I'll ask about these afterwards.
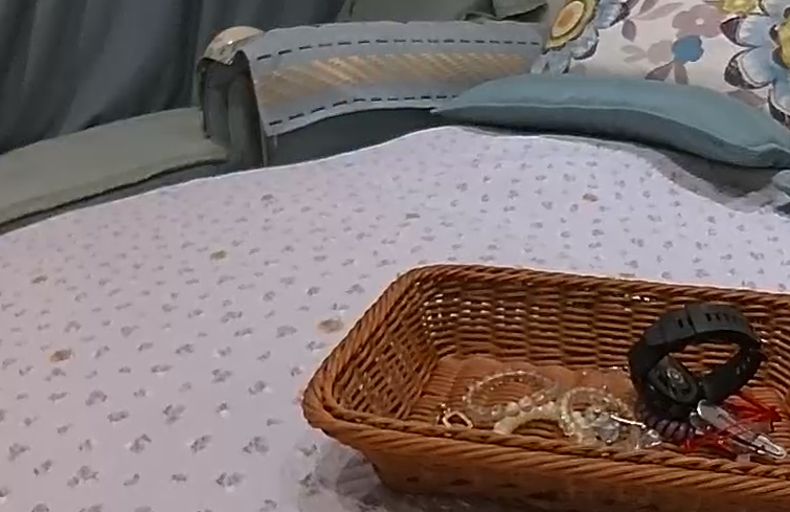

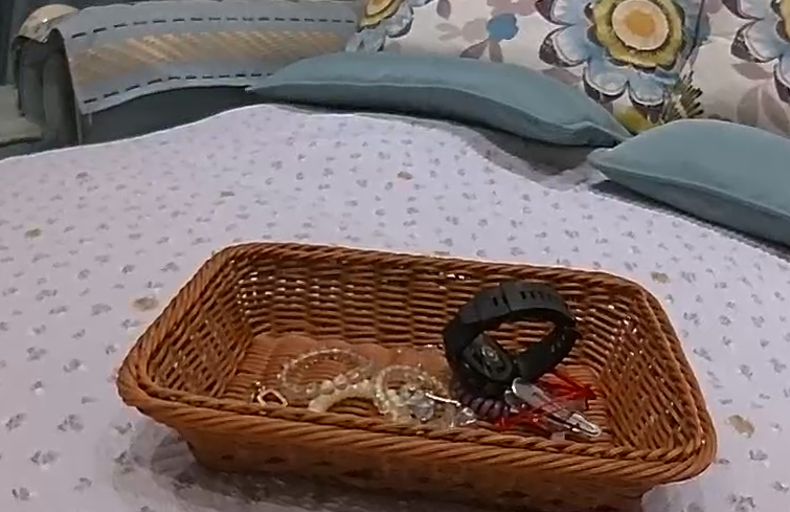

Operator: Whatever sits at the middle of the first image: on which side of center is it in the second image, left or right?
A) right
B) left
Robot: B) left
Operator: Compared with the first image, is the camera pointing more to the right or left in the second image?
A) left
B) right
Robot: B) right
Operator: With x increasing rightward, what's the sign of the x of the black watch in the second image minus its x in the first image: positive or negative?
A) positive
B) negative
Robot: B) negative
